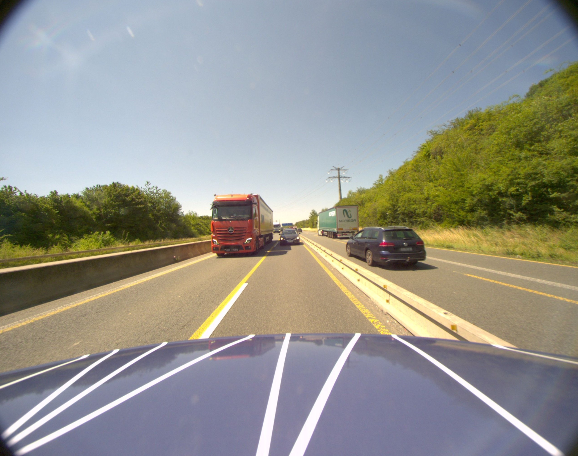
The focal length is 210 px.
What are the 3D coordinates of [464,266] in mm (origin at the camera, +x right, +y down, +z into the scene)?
(4184, 920, 4893)

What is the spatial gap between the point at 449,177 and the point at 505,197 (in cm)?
432

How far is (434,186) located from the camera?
18.1m

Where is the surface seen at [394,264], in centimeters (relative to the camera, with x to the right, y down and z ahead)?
(294, 103, 574)

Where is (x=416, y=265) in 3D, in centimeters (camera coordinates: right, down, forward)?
(305, 89, 490)

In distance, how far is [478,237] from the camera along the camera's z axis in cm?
1280

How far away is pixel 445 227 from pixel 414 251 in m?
15.1

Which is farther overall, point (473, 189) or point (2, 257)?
point (2, 257)

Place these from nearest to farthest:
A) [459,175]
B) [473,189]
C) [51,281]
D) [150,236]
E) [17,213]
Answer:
1. [51,281]
2. [473,189]
3. [459,175]
4. [17,213]
5. [150,236]

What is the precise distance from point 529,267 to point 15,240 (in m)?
40.3

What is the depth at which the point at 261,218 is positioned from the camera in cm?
1547

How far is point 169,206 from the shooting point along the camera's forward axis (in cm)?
5351

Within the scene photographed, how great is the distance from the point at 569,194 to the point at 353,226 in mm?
14425

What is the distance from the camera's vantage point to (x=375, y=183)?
47.5 metres

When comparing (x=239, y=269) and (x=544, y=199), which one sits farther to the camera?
(x=544, y=199)

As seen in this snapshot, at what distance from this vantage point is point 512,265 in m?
7.65

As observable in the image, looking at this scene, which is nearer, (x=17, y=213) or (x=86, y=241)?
(x=17, y=213)

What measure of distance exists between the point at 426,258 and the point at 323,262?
4991 millimetres

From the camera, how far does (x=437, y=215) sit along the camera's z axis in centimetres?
1824

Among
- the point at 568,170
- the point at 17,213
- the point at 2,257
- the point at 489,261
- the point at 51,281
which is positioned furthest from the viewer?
the point at 17,213

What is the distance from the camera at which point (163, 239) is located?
47114 mm

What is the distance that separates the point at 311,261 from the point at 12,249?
2652cm

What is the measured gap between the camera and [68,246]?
26.3 meters
